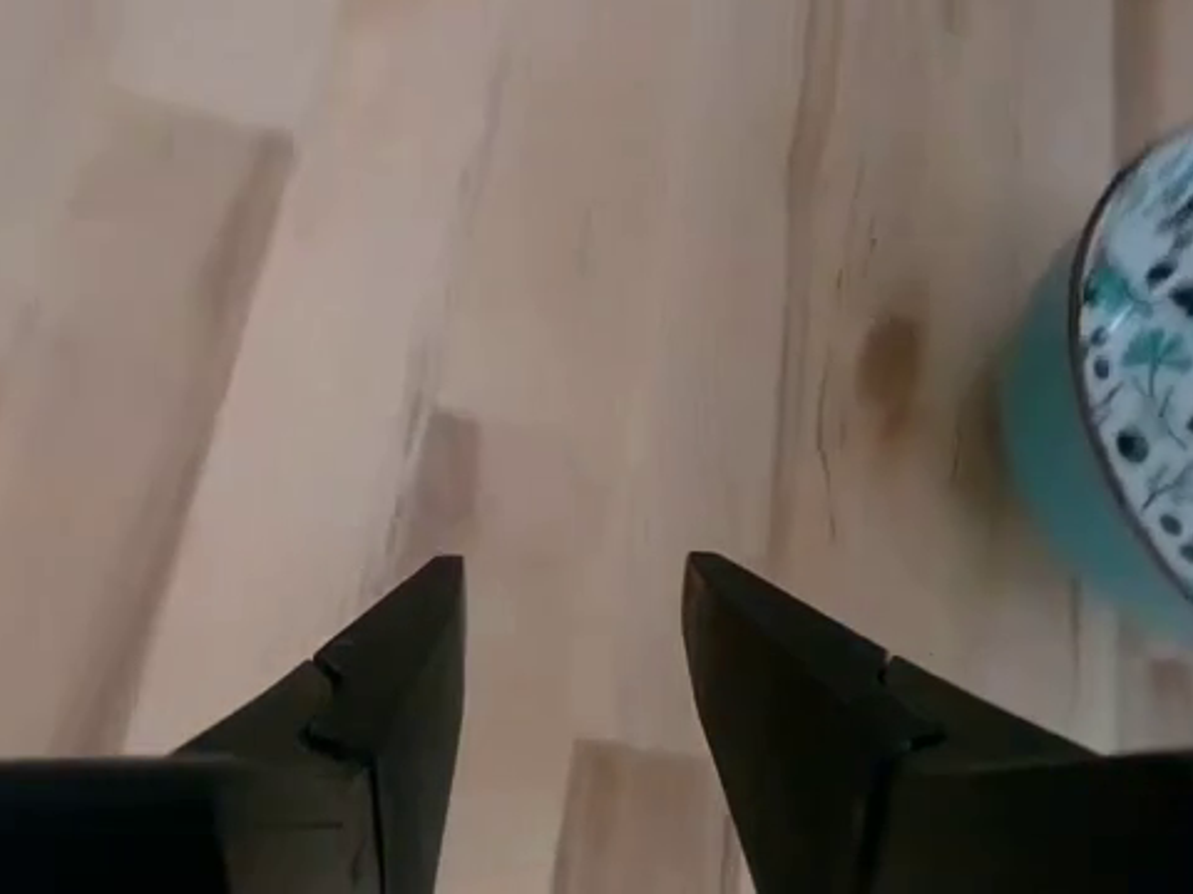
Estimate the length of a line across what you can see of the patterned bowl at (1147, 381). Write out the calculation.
True span ≈ 9.3 cm
Edges: (1144, 155), (1144, 617)
Span in pixels = 617 − 155 = 462 px
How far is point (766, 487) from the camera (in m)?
0.192
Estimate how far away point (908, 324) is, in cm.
21.0
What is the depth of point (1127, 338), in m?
0.201
